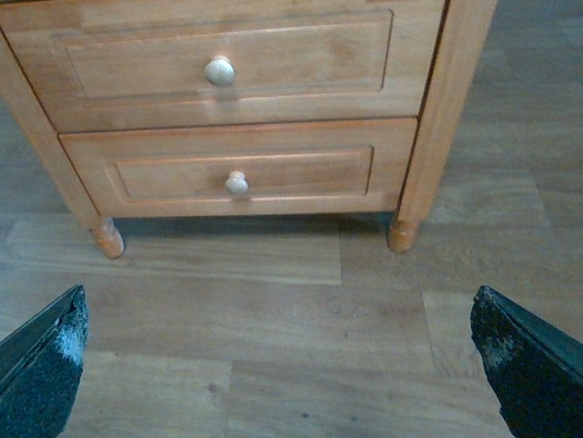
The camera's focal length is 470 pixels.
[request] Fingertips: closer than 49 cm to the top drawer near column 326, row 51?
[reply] Yes
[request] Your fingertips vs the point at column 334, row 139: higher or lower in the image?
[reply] Lower
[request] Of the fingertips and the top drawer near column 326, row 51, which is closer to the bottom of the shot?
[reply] The fingertips
